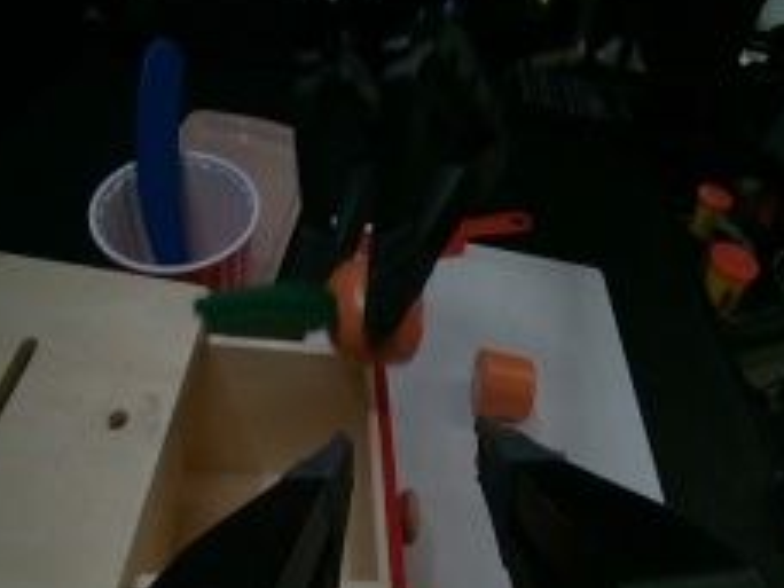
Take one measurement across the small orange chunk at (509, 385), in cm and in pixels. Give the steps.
Physical size ≈ 3.6 cm
Endpoints: (476, 385), (534, 385)
Size in pixels = 534 - 476 = 58 px
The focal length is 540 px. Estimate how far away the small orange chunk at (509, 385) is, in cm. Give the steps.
Distance from the camera = focal length · physical size / size in pixels = 540 · 3.6 / 58 = 33.5 cm
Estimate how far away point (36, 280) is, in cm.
24.8
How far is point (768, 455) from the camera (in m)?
0.362
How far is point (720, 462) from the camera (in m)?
0.355
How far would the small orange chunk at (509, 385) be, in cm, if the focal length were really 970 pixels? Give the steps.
Distance from the camera = focal length · physical size / size in pixels = 970 · 3.6 / 58 = 60.2 cm
